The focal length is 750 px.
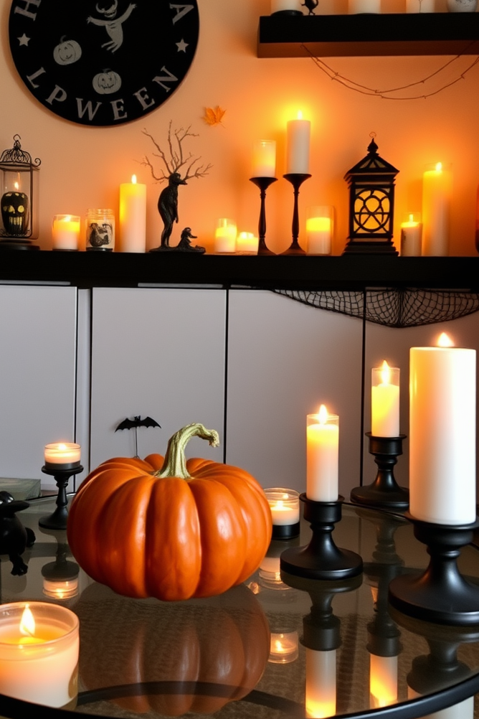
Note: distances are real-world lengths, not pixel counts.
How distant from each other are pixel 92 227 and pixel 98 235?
0.13 ft

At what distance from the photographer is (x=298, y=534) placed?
1.06 metres

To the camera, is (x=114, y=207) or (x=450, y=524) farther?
(x=114, y=207)

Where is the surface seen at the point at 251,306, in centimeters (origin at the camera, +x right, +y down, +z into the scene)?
(4, -17, 237)

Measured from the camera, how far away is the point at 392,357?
239 cm

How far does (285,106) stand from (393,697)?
2.39 metres

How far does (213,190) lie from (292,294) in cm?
58

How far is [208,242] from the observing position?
273cm

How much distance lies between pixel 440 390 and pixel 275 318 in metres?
1.64

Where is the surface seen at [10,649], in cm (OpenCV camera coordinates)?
(-18, 22, 58)

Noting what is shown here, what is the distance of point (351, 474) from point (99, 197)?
1.33 m

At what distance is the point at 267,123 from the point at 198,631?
7.43 ft

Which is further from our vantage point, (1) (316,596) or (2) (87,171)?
(2) (87,171)

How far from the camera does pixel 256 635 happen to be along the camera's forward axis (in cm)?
72

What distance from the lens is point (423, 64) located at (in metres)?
2.66

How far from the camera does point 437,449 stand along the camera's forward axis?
2.47ft

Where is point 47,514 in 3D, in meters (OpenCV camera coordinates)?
(-0.29, 0.23, 1.14)

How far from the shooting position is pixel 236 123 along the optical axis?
2.69 metres

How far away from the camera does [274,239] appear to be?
8.92 feet

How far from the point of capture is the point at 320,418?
96 cm

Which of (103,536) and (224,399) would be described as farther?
(224,399)
